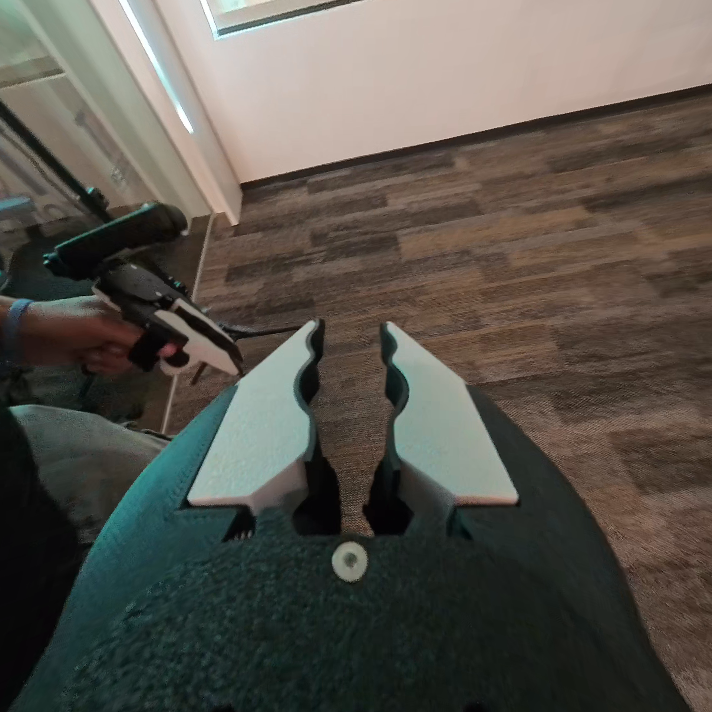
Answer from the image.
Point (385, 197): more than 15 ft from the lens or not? no
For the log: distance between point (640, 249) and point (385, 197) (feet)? 4.4
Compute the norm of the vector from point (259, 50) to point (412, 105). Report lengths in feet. 3.0
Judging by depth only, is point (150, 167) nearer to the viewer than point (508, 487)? no
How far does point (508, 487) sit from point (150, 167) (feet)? 7.6
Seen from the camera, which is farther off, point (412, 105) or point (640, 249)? point (412, 105)
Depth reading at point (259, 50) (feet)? 5.2
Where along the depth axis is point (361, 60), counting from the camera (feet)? 5.5
